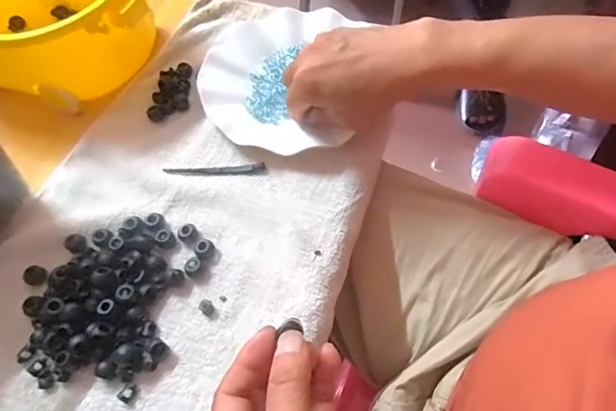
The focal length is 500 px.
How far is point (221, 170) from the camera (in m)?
0.440
